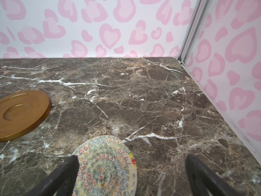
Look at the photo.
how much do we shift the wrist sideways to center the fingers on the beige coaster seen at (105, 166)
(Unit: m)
Looks like 0.037 meters to the left.

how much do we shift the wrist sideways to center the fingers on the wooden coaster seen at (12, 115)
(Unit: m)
Looks like 0.224 meters to the left.

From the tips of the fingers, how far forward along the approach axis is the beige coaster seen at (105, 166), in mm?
Looks like 41 millimeters.

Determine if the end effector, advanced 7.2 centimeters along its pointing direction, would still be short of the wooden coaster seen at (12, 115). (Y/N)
Y

